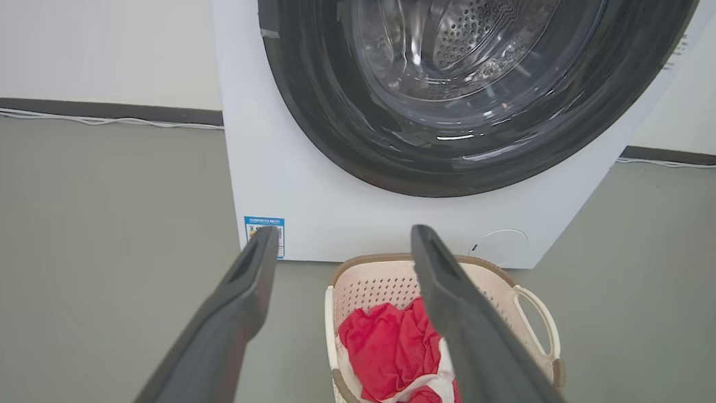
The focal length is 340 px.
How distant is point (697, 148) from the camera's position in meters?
1.127

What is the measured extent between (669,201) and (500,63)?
951 millimetres

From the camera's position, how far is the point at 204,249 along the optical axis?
2.241ft

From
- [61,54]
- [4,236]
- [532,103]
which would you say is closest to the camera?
[532,103]

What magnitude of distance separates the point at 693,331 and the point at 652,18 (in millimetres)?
654

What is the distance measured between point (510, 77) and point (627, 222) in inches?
28.35

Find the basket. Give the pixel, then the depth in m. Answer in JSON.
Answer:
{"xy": [357, 285], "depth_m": 0.540}

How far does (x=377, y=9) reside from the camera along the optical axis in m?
0.394

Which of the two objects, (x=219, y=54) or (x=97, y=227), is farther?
(x=97, y=227)

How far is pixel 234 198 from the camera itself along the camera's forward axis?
21.36 inches

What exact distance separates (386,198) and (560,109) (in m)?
0.281

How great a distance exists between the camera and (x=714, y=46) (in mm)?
877

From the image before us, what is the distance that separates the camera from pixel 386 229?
0.610 meters

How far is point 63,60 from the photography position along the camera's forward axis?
91.9cm

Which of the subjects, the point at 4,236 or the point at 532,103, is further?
the point at 4,236

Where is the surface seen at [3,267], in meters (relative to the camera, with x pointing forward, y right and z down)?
(0.590, -0.674, 0.127)

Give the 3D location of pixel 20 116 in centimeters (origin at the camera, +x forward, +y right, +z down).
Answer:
(95.1, -104.4, -26.2)

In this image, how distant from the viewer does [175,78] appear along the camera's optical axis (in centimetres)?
98.9
